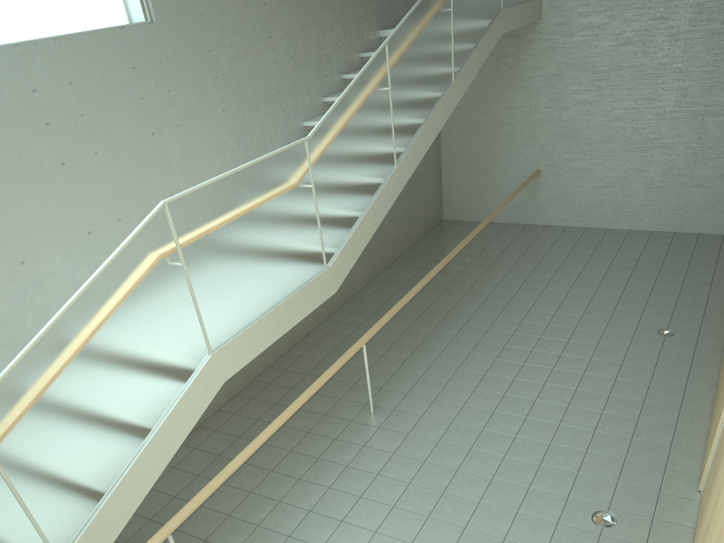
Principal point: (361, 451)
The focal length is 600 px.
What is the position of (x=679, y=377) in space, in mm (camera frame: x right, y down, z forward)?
(3222, -746, 6103)

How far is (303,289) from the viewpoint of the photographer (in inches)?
192

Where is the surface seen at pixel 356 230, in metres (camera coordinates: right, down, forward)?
(-0.05, -1.97, 5.37)

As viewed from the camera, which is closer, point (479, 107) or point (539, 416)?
point (539, 416)

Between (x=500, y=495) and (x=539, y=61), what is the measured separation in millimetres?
7115

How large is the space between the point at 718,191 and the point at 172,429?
28.1 ft

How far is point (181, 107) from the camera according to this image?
17.5 ft

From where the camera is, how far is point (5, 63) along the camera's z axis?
13.2 feet

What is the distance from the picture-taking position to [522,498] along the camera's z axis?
5.00 m

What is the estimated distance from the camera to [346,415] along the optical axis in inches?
246

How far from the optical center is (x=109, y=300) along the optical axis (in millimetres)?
3330

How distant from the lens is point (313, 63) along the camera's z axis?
675 cm

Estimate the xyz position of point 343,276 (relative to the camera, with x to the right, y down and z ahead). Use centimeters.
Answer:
(-16, -156, 535)

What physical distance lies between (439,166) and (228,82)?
529 centimetres

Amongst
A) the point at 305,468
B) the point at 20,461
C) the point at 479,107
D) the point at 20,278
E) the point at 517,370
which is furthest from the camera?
the point at 479,107

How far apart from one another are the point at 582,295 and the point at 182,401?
5840 mm

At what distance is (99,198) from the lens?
4.83m

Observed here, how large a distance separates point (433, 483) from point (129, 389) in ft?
8.89

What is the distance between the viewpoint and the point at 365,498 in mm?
5226

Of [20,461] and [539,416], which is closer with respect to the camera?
[20,461]

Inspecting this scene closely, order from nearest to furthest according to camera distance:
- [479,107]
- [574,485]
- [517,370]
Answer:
[574,485]
[517,370]
[479,107]

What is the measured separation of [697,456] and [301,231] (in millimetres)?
3818

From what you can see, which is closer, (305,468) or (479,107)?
(305,468)
